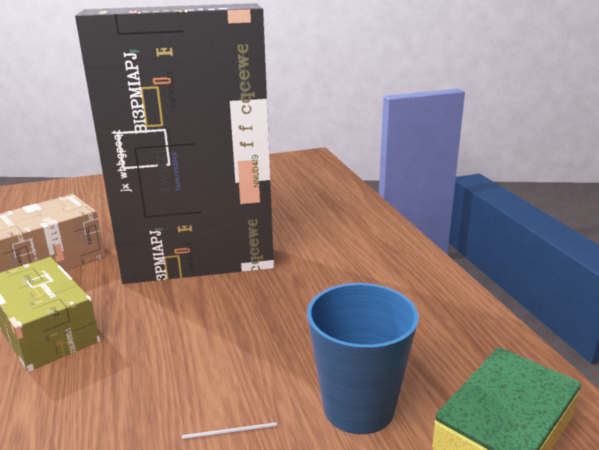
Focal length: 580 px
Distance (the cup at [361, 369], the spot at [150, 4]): 2669 mm
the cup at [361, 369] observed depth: 423 mm
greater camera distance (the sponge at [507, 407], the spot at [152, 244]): the spot at [152, 244]
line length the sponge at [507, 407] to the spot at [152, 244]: 409 mm
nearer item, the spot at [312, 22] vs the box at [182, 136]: the box at [182, 136]
